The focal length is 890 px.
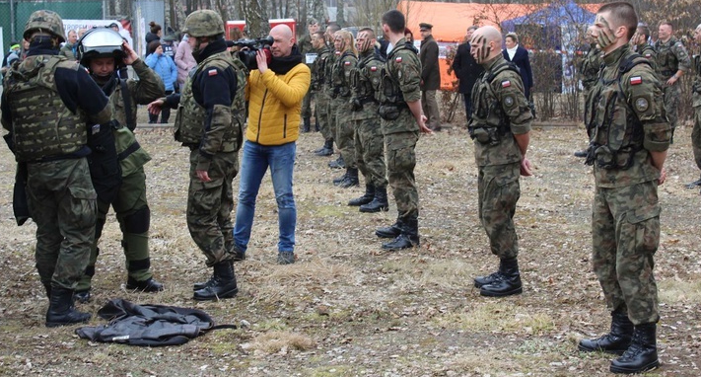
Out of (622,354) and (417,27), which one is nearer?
(622,354)

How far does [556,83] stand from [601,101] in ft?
45.9

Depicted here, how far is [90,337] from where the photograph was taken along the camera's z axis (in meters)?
6.03

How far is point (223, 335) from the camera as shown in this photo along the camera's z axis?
621cm

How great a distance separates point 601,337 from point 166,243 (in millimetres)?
4871

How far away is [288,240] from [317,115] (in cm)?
855

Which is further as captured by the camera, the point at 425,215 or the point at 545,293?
the point at 425,215

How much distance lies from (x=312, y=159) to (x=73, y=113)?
8991mm

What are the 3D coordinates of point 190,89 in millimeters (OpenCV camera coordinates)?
(-1220, -757, 6808)

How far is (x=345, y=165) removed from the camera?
12609mm

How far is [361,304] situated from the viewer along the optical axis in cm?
701

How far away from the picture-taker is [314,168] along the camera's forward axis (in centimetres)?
1421

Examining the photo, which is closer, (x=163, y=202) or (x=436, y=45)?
(x=163, y=202)

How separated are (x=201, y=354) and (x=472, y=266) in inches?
123

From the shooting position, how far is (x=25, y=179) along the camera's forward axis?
6453mm

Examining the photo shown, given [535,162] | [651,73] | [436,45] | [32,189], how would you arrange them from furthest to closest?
[436,45], [535,162], [32,189], [651,73]

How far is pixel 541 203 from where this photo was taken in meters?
11.2

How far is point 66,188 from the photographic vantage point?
6233mm

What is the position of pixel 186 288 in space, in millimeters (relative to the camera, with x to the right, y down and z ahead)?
(-1375, 841, 7495)

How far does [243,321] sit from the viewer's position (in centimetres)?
651

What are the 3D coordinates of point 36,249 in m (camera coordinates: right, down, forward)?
(-2.31, 0.45, 6.58)

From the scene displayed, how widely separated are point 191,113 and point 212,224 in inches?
34.6

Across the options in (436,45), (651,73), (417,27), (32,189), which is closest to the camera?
(651,73)
